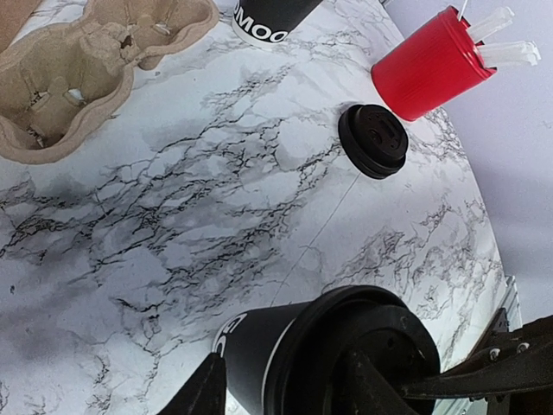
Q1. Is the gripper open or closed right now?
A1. The gripper is open, with its fingers spread apart around the lidded cup.

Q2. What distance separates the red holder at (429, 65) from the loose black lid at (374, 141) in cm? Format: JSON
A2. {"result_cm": 14.2}

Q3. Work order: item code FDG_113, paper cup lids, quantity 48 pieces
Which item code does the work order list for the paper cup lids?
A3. The work order lists item code FDG_113.

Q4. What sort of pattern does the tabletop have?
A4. It has a marble pattern, with grey and black veins on white.

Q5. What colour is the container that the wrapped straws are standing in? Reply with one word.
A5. Red

